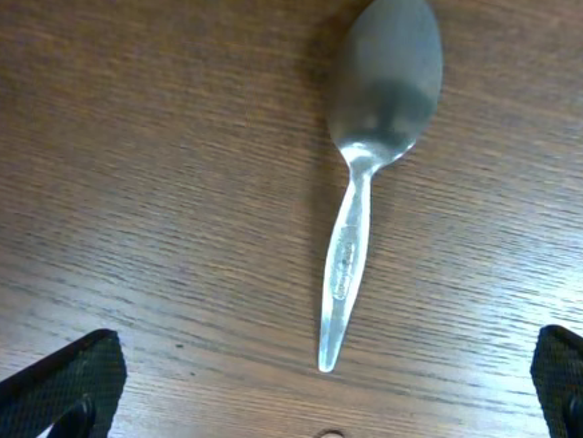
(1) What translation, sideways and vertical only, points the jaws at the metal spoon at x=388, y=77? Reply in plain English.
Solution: Needs 15 millimetres to the right and 52 millimetres up to point at the metal spoon.
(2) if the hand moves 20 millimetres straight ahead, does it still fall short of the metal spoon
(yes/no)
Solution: yes
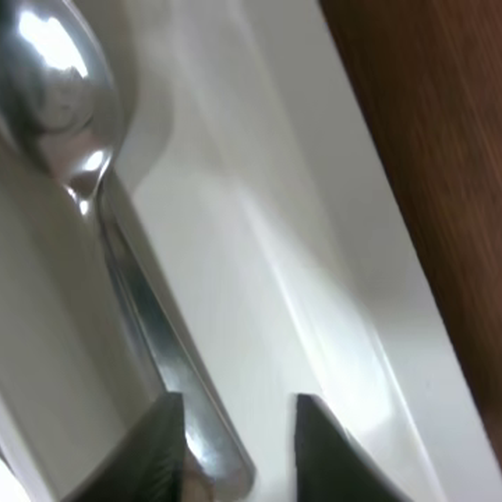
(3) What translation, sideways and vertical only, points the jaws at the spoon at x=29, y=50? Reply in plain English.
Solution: Needs 65 millimetres to the left and 69 millimetres up to point at the spoon at x=29, y=50.
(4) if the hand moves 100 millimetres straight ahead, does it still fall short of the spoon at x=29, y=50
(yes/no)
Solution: no
